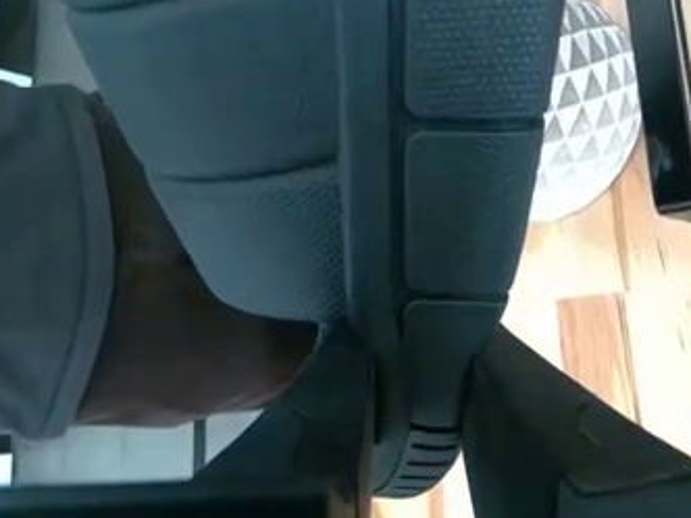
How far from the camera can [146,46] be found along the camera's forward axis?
3.05 inches

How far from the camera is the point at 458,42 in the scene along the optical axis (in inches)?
2.81

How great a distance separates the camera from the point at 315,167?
85 mm

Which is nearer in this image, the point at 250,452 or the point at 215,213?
the point at 250,452

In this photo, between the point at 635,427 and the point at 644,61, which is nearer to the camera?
the point at 635,427

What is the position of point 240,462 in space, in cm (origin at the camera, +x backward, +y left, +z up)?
(-6.3, 1.0, -1.9)

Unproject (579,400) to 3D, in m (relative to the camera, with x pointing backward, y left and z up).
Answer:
(-0.076, -0.026, -0.016)

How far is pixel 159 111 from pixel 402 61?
3.1cm

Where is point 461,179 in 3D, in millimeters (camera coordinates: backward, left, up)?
(-81, -14, 10)

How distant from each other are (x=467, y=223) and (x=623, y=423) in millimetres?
29

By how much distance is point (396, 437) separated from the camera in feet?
0.342

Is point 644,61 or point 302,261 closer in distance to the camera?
point 302,261

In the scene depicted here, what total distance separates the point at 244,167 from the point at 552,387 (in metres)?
0.046

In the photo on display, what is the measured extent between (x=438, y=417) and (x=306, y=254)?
31 millimetres

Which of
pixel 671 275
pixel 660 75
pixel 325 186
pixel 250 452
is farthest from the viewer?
pixel 671 275

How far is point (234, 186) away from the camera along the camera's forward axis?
0.291ft

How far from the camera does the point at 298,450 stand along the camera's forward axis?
65 millimetres

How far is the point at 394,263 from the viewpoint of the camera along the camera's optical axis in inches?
3.49

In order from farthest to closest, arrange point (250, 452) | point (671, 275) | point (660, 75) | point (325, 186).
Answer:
point (671, 275)
point (660, 75)
point (325, 186)
point (250, 452)

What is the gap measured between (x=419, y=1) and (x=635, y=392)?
327 mm

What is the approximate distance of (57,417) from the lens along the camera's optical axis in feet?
1.549

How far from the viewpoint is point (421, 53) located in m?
0.072
